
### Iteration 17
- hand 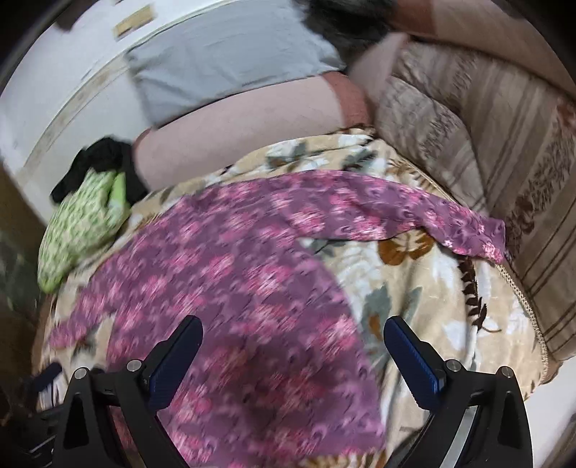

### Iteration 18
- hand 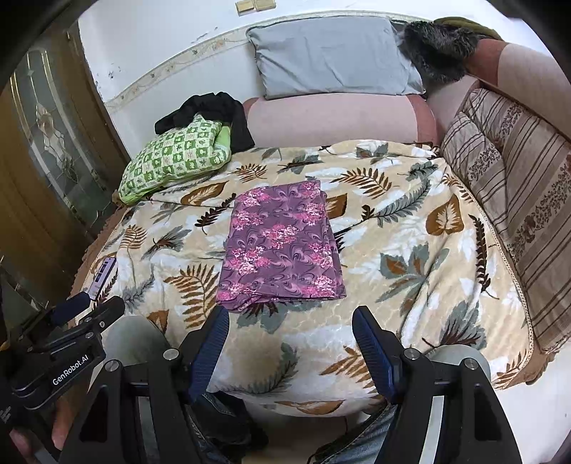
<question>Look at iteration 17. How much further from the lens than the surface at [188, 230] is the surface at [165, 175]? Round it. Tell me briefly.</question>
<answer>My estimate is 0.12 m.</answer>
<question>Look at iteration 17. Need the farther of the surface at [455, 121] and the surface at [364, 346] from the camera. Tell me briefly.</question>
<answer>The surface at [455, 121] lies farther out.</answer>
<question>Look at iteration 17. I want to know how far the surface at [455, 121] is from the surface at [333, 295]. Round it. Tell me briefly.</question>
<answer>0.43 m or so.</answer>
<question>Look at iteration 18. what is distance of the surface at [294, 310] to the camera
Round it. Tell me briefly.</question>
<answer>About 0.37 m from the camera.</answer>
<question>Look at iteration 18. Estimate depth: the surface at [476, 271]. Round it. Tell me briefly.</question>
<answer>Its depth is about 0.32 m.</answer>
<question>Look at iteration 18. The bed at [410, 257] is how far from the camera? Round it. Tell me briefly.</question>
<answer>It's about 0.38 m away.</answer>
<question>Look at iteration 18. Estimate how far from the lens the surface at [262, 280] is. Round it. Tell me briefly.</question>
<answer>Maybe 0.37 m.</answer>
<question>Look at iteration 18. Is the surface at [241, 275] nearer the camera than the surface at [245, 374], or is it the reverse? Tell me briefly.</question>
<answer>The surface at [245, 374] is nearer the lens.</answer>
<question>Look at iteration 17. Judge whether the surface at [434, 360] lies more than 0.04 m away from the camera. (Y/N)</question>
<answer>Y</answer>
